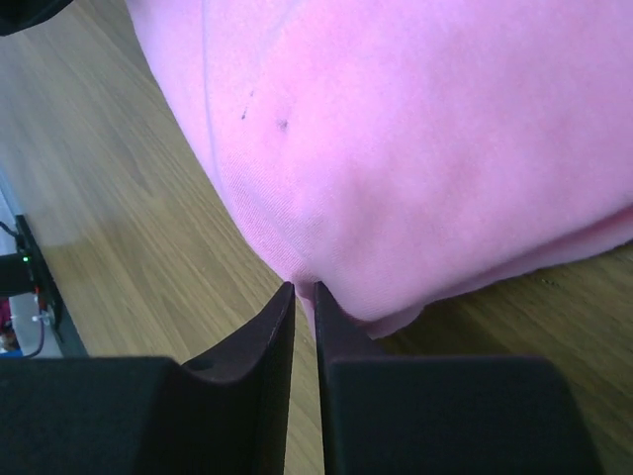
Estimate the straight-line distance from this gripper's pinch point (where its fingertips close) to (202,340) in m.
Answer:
0.122

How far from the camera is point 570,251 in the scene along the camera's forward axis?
3.55 inches

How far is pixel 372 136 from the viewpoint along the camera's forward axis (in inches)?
4.14

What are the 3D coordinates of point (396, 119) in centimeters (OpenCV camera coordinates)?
(2.0, -3.1, 10.0)

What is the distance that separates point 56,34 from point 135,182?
168 mm

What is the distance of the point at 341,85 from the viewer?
10.8 cm

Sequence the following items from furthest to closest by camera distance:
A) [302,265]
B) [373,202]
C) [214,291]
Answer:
[214,291]
[302,265]
[373,202]

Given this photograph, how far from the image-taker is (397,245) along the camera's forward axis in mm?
108

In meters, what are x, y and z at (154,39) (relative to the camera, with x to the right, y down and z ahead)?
(-0.068, -0.083, 0.160)

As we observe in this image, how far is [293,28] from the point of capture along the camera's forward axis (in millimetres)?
112

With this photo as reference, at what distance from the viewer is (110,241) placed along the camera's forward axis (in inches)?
12.95

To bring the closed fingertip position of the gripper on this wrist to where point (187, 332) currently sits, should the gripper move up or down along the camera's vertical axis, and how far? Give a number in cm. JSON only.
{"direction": "down", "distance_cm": 4.1}

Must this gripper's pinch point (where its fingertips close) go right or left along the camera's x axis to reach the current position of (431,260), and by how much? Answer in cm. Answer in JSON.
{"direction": "right", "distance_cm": 3.5}

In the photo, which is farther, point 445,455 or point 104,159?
point 104,159

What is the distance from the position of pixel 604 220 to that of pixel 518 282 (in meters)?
0.026

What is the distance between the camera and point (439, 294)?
0.109m

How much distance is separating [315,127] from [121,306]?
0.298 meters

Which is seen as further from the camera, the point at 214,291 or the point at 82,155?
the point at 82,155

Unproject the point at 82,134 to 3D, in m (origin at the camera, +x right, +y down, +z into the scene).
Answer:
(-0.198, -0.089, 0.325)

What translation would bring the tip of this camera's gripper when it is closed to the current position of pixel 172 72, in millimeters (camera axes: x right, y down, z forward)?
(-53, -86, 7)

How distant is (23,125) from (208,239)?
1.383 feet

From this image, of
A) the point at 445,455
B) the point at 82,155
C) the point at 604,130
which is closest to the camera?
the point at 445,455

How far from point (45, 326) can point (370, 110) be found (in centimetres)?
70.0

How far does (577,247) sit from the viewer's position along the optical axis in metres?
0.089

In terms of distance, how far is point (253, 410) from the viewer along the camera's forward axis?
68 mm

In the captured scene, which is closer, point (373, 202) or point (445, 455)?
point (445, 455)

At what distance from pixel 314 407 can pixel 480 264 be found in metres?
0.112
